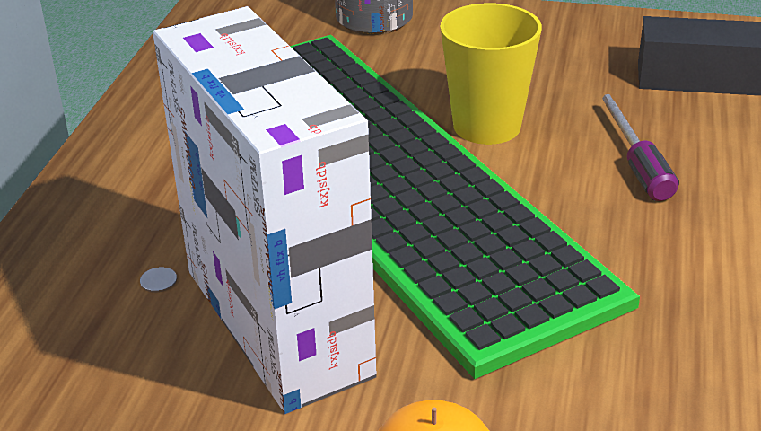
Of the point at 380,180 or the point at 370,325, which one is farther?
the point at 380,180

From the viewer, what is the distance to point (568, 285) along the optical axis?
775 millimetres

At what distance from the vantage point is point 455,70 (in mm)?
912

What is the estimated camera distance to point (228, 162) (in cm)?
65.1

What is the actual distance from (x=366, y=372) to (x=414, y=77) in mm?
382

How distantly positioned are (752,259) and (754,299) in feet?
0.145

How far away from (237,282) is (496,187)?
0.240m

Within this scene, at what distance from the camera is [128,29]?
277.7 cm

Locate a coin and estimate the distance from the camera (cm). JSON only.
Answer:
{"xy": [158, 279], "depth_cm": 81.3}

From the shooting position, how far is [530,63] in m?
0.910

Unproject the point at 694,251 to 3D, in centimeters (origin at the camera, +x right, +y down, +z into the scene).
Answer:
(22.1, 2.6, 82.8)

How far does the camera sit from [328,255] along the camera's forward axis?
65.8cm

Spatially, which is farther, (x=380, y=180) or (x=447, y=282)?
(x=380, y=180)

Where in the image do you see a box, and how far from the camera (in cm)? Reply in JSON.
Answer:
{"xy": [272, 202], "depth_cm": 61.8}

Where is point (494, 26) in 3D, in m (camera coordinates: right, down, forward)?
(0.092, -0.153, 0.952)

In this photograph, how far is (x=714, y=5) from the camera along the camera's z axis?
9.212 ft

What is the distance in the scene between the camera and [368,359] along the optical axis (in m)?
0.720

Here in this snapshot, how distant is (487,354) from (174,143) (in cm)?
23.8

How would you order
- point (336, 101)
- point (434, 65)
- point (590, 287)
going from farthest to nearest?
point (434, 65) > point (590, 287) > point (336, 101)
